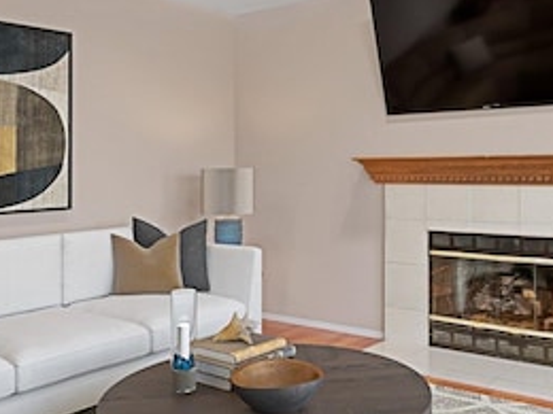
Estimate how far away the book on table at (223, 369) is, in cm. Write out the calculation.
Edges: (194, 354), (296, 353)
Physical size ~ 38.1 cm
Apparent size = sqrt((296 - 194)**2 + (354 - 353)**2) = 102 px
Focal length ~ 710 px
Distance from the camera = focal length * physical size / apparent size = 710 * 38.1 / 102 = 265.2 cm
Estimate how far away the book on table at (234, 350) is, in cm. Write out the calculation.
Edges: (191, 350), (289, 345)
Physical size ~ 37.4 cm
Apparent size = sqrt((289 - 191)**2 + (350 - 345)**2) = 98 px
Distance from the camera = focal length * physical size / apparent size = 710 * 37.4 / 98 = 271.0 cm
